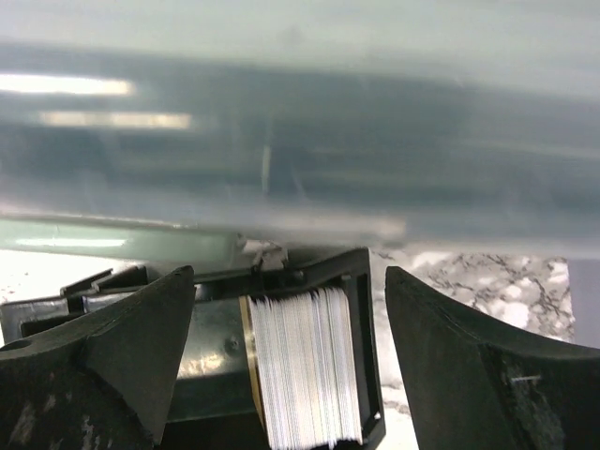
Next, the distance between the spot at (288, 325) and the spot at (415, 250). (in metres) That's roughly 0.107 metres.
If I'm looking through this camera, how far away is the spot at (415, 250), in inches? 9.8 inches, roughly.
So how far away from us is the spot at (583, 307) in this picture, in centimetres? About 25.9 centimetres.
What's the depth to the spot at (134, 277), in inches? About 8.5 inches.
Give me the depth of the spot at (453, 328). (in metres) The camera is 0.083 metres from the spot at (453, 328).
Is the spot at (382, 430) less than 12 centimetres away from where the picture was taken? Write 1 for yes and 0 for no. 0
